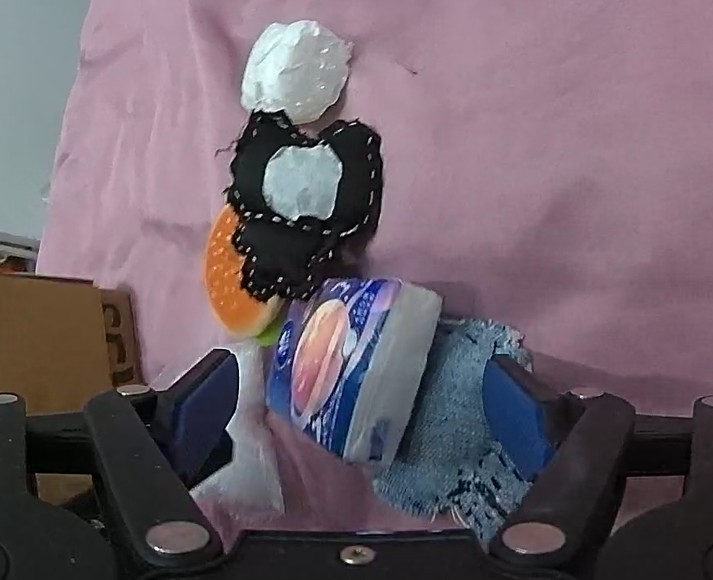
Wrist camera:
Of the spot at (39, 67) and the spot at (453, 161), the shallower in depth is the spot at (453, 161).
Of the spot at (556, 333) and the spot at (271, 33), the one farther from the camera is the spot at (271, 33).
As for the spot at (647, 316) and the spot at (14, 30), the farther away is the spot at (14, 30).
The real-world distance between the spot at (39, 67) and the spot at (271, 33) is approximately 131 cm.
The estimated distance from the spot at (453, 161) to the spot at (297, 115) is 7 cm.
The estimated depth of the spot at (297, 115) from the camera is 22 cm.
The spot at (556, 333) and the spot at (14, 30) sit about 146 cm from each other.
